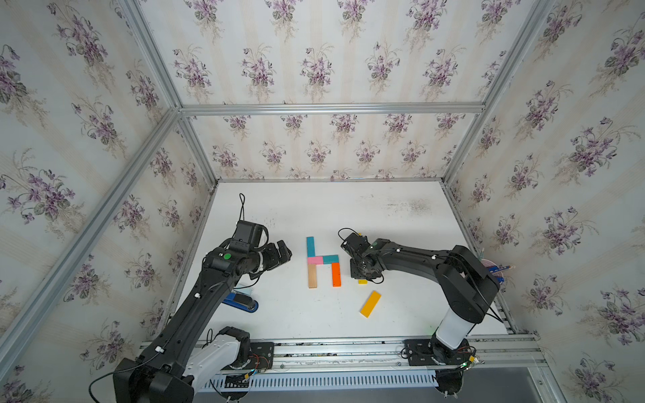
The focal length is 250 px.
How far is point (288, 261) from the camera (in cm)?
69.5
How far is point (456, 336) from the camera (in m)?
0.593
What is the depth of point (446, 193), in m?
1.210
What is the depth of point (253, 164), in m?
1.196
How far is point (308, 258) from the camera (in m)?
0.948
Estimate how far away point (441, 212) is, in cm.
111.7
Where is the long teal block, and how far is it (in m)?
(311, 252), 0.969 m
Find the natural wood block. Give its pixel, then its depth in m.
(312, 271), 0.916 m
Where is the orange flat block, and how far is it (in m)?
(336, 282), 0.891 m
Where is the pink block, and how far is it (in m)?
(316, 260), 0.942 m
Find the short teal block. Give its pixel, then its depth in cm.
(328, 259), 94.2 cm
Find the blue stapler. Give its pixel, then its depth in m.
(244, 303), 0.804 m
